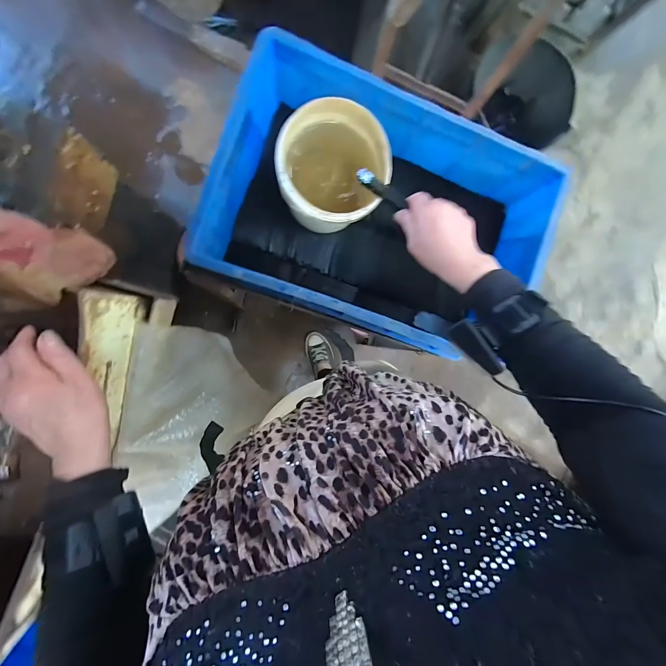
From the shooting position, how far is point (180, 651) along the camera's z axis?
16.0 centimetres

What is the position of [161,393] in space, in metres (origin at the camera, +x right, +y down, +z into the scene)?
(-0.272, 0.095, 0.483)

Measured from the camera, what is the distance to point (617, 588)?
0.123 metres

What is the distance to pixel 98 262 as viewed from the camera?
1.280 feet

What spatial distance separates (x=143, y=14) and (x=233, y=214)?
1.328m

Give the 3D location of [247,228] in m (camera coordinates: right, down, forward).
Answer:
(-0.154, -0.190, 0.552)

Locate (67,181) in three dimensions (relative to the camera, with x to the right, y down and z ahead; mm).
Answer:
(-448, -256, 515)

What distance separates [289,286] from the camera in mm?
441

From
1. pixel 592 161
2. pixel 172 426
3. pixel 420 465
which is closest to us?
pixel 420 465

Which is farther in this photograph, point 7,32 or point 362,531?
point 7,32

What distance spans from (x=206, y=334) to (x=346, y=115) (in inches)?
18.42

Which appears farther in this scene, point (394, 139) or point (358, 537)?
point (394, 139)

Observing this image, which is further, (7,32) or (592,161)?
(592,161)

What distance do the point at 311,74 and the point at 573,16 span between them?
5.164ft

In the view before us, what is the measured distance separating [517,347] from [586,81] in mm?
1634

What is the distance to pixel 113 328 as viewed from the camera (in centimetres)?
38.5

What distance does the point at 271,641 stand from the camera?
15.0 cm

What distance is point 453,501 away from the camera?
167mm

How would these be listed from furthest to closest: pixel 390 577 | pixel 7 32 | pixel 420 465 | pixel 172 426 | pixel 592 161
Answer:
pixel 592 161, pixel 7 32, pixel 172 426, pixel 420 465, pixel 390 577

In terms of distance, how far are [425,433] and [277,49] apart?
0.541m

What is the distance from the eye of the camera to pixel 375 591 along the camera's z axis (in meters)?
0.149

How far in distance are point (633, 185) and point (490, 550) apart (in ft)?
6.520

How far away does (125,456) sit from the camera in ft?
1.505
